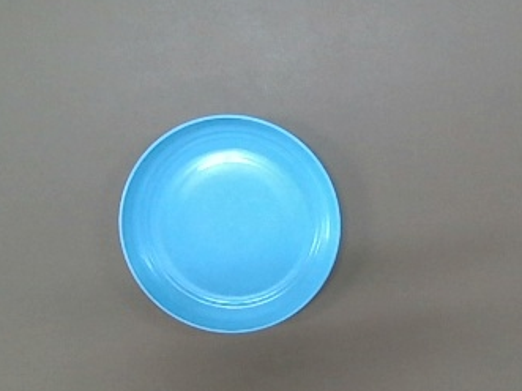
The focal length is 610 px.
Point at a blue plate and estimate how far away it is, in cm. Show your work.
Location: (229, 212)
Opposite edges: (120, 223), (339, 223)
Size in the image = 339 − 120 = 219 px
Physical size ≈ 19.6 cm
Distance from the camera = focal length × physical size / size in the image = 610 × 19.6 / 219 = 54.6 cm
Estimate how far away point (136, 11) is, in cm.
54.2
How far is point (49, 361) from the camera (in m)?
0.585
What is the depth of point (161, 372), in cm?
58.8
